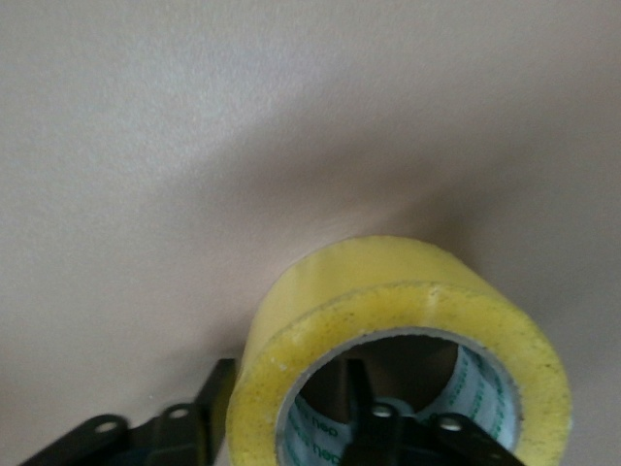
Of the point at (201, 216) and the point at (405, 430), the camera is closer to the point at (405, 430).
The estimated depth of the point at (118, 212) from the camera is fourteen centimetres.
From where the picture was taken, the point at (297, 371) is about eleven centimetres away.
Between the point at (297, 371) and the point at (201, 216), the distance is seven centimetres.
